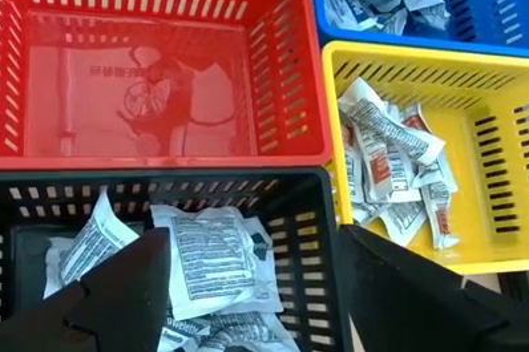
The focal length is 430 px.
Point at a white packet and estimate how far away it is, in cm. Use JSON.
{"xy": [213, 258], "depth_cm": 19.3}
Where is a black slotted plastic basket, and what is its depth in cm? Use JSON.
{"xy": [5, 210], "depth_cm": 18.2}
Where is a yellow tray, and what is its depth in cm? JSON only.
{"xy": [525, 226], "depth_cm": 25.2}
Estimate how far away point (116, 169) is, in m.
0.166
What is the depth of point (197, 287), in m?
0.185
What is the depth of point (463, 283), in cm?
7.2
